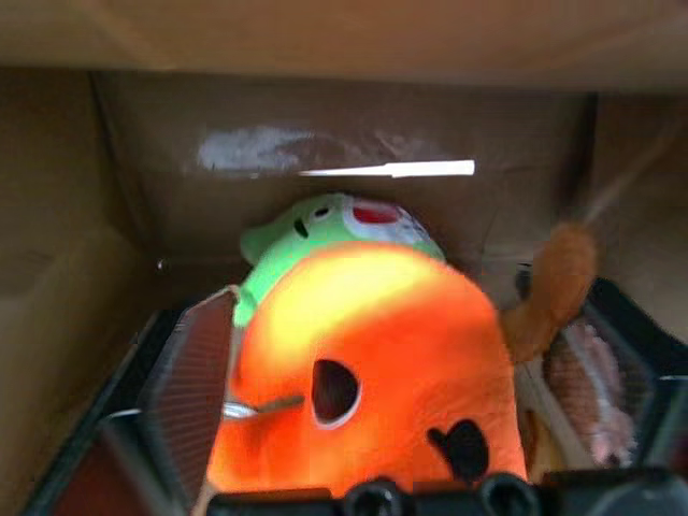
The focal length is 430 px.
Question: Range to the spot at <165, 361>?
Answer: About 2.8 inches.

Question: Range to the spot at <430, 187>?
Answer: About 9.2 inches.

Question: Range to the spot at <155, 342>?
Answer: About 3.0 inches.

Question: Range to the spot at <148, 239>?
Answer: About 9.6 inches.

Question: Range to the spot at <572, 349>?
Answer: About 3.3 inches.

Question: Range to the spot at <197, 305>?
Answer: About 3.7 inches.

